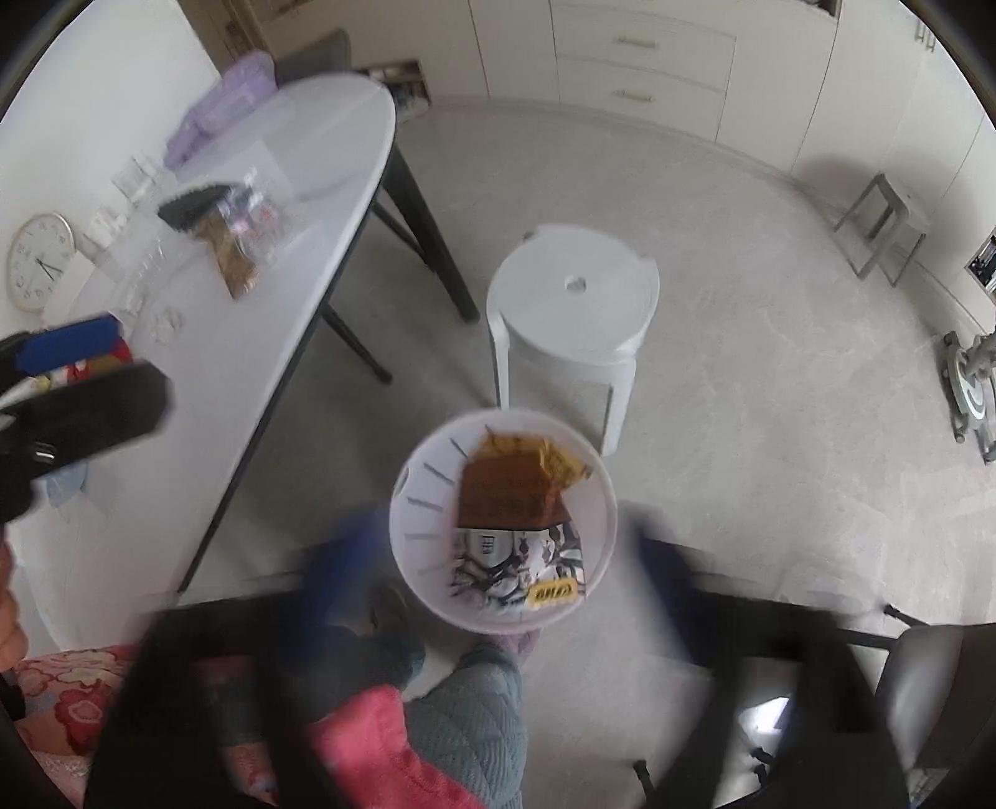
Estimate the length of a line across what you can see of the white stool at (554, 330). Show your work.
Physical size ≈ 24.7 cm
Opposite edges: (487, 311), (636, 353)
Size in the image = √((636 - 487)² + (353 - 311)²) = 155 px
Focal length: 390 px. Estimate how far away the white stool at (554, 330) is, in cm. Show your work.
Depth = focal length · physical size / size in the image = 390 · 24.7 / 155 = 62.1 cm
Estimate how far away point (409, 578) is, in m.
0.388
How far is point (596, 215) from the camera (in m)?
1.212
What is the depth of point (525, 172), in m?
1.352
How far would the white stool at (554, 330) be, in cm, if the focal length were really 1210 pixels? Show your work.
Depth = focal length · physical size / size in the image = 1210 · 24.7 / 155 = 192.8 cm
